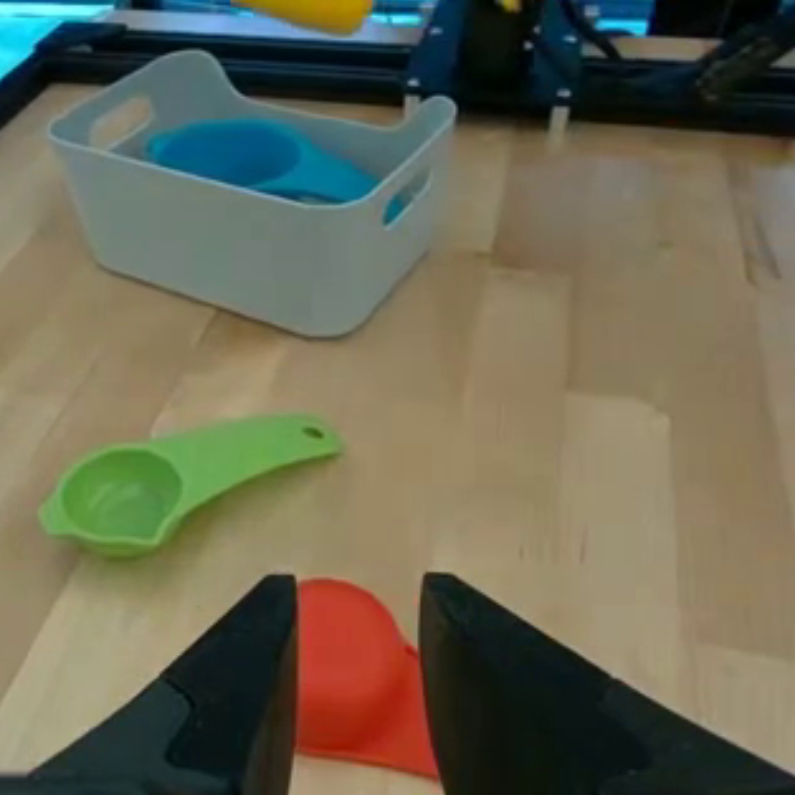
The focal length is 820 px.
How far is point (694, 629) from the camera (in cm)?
30.4
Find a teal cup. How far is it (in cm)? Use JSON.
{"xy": [231, 153], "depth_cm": 48.0}
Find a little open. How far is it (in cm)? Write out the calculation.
Location: (353, 669)
Opposite edges: (366, 764), (370, 594)
Size in the image = sqrt((370 - 366)^2 + (764 - 594)^2) = 170 px
True size ≈ 5.7 cm
Distance from the camera = focal length * true size / size in the image = 820 * 5.7 / 170 = 27.5 cm
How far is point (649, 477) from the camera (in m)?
0.36
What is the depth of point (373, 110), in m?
0.62
